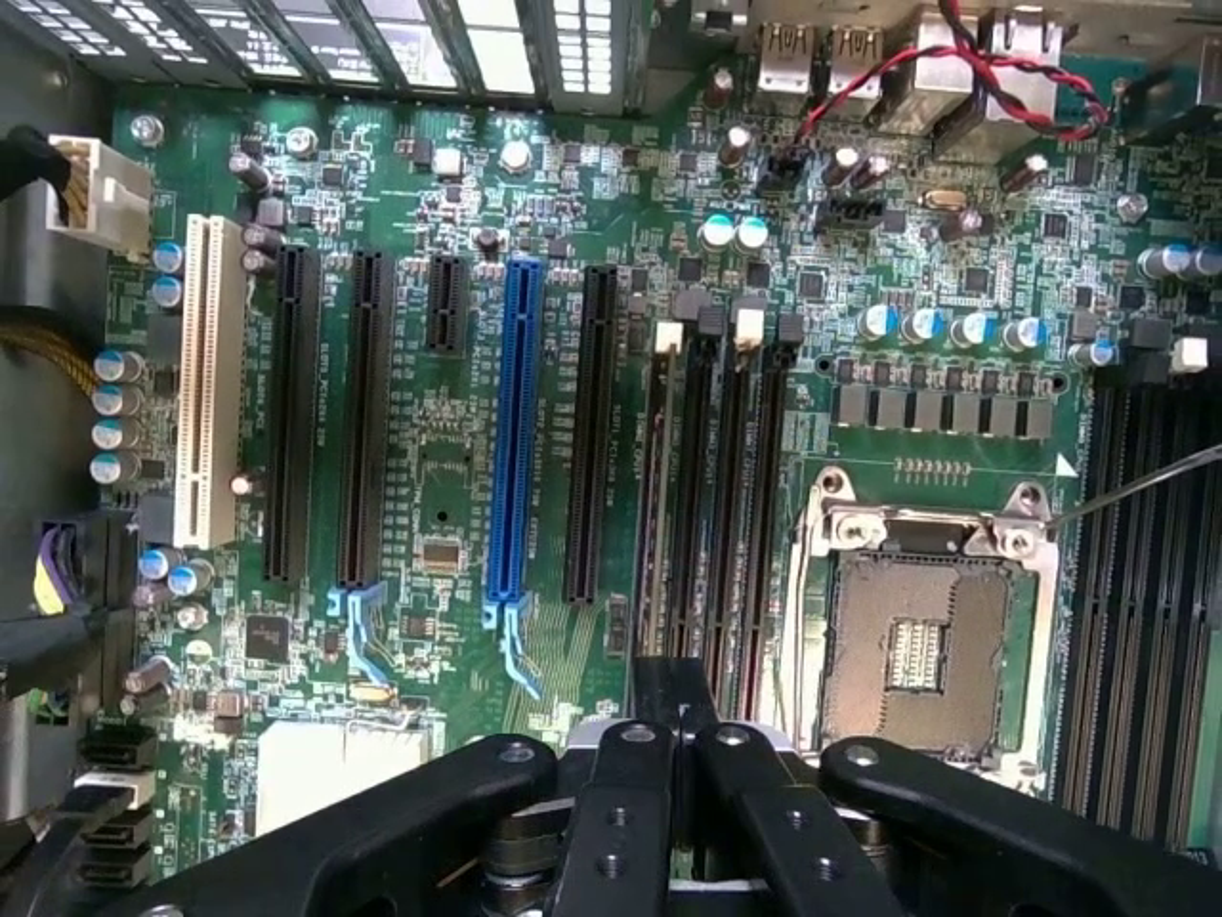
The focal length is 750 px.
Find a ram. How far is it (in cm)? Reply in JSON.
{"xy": [655, 499], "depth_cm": 20.8}
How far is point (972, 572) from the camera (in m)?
0.209
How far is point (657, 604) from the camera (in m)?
0.210
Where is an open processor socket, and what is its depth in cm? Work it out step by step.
Location: (917, 631)
Opposite edges: (826, 620), (1052, 636)
Apparent span = √((1052 − 826)² + (636 − 620)²) = 227 px
Real span ≈ 6.6 cm
Distance from the camera = focal length × real span / apparent span = 750 × 6.6 / 227 = 21.8 cm
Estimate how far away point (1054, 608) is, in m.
0.212
